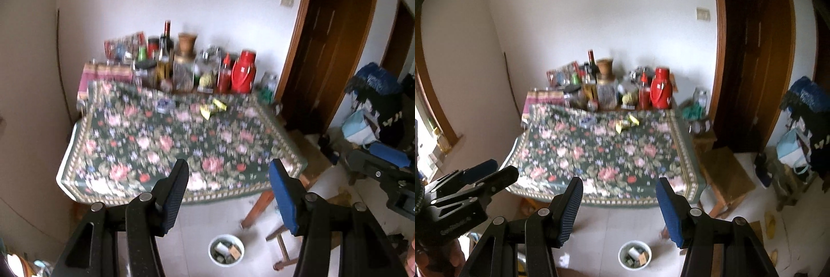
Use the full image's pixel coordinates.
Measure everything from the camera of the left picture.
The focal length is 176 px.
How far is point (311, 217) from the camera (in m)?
0.062
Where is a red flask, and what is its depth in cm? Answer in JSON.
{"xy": [244, 72], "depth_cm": 73.6}
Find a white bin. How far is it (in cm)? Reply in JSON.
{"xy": [226, 250], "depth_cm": 75.3}
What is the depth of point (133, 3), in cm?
68.6
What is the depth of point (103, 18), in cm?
66.6
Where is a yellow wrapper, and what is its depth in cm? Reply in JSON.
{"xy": [220, 105], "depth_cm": 67.6}
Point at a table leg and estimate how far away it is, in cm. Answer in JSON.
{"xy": [256, 209], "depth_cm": 76.9}
